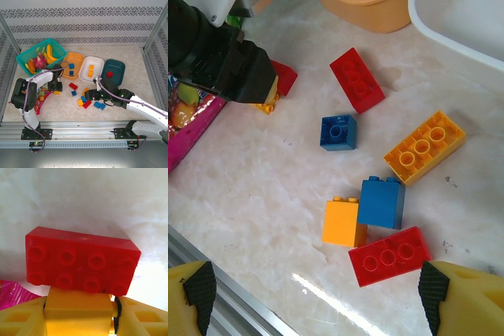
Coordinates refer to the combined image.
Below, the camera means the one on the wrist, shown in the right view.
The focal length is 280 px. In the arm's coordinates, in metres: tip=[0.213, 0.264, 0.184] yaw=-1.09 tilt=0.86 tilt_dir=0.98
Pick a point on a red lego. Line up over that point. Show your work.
Red lego: pixel (389, 255)
Going straight down, the gripper lands at: (408, 260)
Gap right in the picture ≈ -0.015 m
Gap up in the picture ≈ 0.004 m
Picture right, in the arm's axes = (cos(yaw), sin(yaw)) = (cos(-1.09), sin(-1.09)) = (0.462, -0.887)
Picture up, in the arm's axes = (-sin(yaw), cos(yaw)) = (0.887, 0.462)
Move = gap right · picture right + gap up · picture up = -0.015 · (0.462, -0.887) + 0.004 · (0.887, 0.462) = (-0.003, 0.015) m
Target = tip + move = (0.213, 0.264) + (-0.003, 0.015) = (0.210, 0.279) m
Distance to move = √((-0.003)² + 0.015²) = 0.015 m
Already lined up (within 0.02 m)? 0.015 < 0.02, so yes
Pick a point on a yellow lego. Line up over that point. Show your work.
Yellow lego: pixel (340, 221)
Going straight down, the gripper lands at: (408, 260)
Gap right in the picture ≈ -0.054 m
Gap up in the picture ≈ 0.034 m
Picture right, in the arm's axes = (cos(yaw), sin(yaw)) = (cos(-1.09), sin(-1.09)) = (0.462, -0.887)
Picture up, in the arm's axes = (-sin(yaw), cos(yaw)) = (0.887, 0.462)
Move = gap right · picture right + gap up · picture up = -0.054 · (0.462, -0.887) + 0.034 · (0.887, 0.462) = (0.005, 0.064) m
Target = tip + move = (0.213, 0.264) + (0.005, 0.064) = (0.218, 0.328) m
Distance to move = √(0.005² + 0.064²) = 0.064 m
Already lined up (within 0.02 m)? 0.064 ≥ 0.02, so no
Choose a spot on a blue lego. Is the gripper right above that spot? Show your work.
Blue lego: pixel (380, 201)
Going straight down, the gripper lands at: (408, 260)
Gap right in the picture ≈ -0.016 m
Gap up in the picture ≈ 0.048 m
Picture right, in the arm's axes = (cos(yaw), sin(yaw)) = (cos(-1.09), sin(-1.09)) = (0.462, -0.887)
Picture up, in the arm's axes = (-sin(yaw), cos(yaw)) = (0.887, 0.462)
Move = gap right · picture right + gap up · picture up = -0.016 · (0.462, -0.887) + 0.048 · (0.887, 0.462) = (0.035, 0.036) m
Target = tip + move = (0.213, 0.264) + (0.035, 0.036) = (0.248, 0.300) m
Distance to move = √(0.035² + 0.036²) = 0.050 m
Lined up (within 0.02 m)? 0.050 ≥ 0.02, so no
